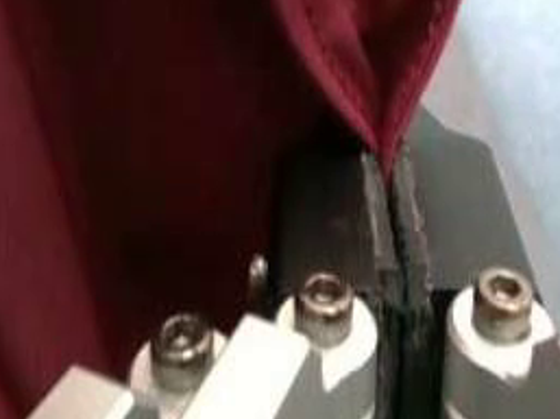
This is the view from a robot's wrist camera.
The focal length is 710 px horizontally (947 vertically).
Question: Along the viewing direction, how far away is pixel column 497, row 123? In m, please.
Answer: 0.406 meters.

Question: Is pixel column 347, row 145 further away from the camera than pixel column 545, row 252?
Answer: No.

Question: In this picture, how far from the camera is pixel column 500, row 129? In m, please.
Answer: 0.404 meters.

